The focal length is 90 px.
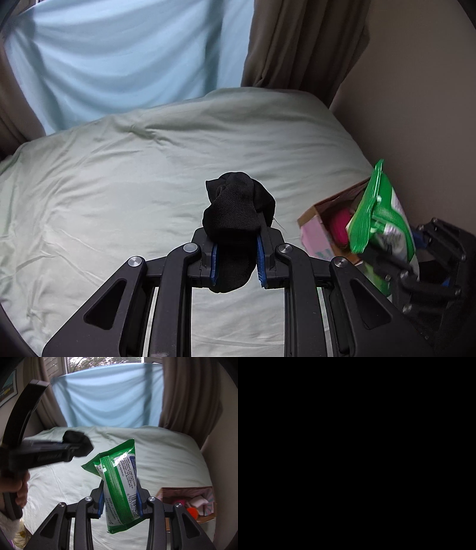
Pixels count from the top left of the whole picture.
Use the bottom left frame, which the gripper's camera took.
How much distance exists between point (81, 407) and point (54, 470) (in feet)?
2.567

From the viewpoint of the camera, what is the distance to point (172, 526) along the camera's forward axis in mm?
54

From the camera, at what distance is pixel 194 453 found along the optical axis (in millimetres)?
477

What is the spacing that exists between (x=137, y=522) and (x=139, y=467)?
0.397m

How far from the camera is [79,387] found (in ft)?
2.311

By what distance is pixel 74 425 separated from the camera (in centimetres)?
110.6

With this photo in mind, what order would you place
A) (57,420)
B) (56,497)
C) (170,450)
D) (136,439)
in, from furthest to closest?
(57,420), (136,439), (170,450), (56,497)

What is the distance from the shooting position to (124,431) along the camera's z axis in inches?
25.59

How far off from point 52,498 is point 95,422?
3.026 feet

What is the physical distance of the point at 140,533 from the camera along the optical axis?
0.267 meters

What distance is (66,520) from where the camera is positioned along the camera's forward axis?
0.057 meters

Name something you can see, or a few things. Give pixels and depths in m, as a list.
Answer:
- light blue sheet (107, 398): 0.788 m
- box (185, 490): 0.303 m

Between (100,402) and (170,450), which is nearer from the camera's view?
(170,450)

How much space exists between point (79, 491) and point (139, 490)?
416 mm

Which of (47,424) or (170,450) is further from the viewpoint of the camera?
(47,424)

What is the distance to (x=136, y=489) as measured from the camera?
9.5cm

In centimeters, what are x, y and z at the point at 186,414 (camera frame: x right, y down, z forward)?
(58.2, -38.3, 56.1)

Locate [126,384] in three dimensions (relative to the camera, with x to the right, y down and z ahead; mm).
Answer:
(71, -694, 648)
